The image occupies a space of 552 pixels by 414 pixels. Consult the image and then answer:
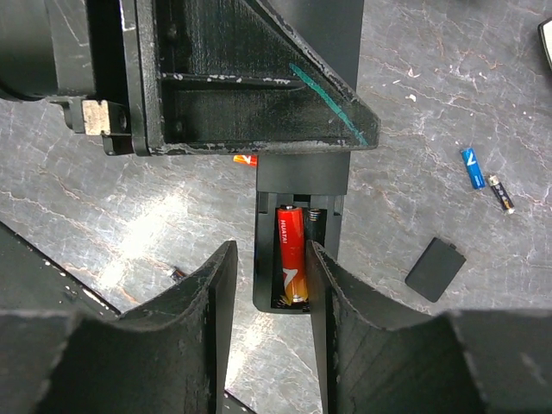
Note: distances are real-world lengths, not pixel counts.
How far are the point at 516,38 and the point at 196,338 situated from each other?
0.430 meters

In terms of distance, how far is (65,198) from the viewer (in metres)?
0.335

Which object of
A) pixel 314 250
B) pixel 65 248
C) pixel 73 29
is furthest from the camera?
pixel 65 248

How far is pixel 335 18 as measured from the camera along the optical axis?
0.124 metres

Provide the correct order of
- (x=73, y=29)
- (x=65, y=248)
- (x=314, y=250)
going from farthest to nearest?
1. (x=65, y=248)
2. (x=314, y=250)
3. (x=73, y=29)

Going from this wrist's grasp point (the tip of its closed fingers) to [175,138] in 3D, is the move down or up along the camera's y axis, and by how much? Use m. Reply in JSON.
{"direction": "up", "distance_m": 0.041}

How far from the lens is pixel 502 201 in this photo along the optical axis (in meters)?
0.336

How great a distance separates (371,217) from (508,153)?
0.157m

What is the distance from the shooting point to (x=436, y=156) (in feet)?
1.120

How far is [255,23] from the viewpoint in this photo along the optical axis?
11.3cm

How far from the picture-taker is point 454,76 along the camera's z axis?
342 mm

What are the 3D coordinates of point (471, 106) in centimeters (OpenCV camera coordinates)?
(20.2, -10.3, 34.2)

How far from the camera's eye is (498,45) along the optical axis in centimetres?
34.3

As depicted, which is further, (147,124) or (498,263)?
(498,263)

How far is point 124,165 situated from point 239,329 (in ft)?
0.657

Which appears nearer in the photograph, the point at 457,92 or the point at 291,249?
the point at 291,249

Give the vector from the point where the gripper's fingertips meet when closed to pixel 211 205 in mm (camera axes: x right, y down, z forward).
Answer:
(-60, -20, 188)

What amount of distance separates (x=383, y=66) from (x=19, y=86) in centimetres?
31.8

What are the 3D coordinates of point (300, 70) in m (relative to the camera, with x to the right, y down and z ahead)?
(0.009, -0.048, 0.118)

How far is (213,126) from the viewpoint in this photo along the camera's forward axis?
0.120 metres

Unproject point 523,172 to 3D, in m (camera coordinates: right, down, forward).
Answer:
(0.255, -0.036, 0.343)

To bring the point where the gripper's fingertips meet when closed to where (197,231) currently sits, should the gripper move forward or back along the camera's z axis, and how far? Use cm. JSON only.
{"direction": "forward", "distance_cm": 18.8}

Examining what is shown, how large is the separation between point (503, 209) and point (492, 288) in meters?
0.082

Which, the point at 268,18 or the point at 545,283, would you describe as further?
the point at 545,283

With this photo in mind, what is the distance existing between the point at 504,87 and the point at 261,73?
33.9cm

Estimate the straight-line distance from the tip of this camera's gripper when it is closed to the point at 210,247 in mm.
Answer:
199

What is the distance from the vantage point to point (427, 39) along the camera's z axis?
342mm
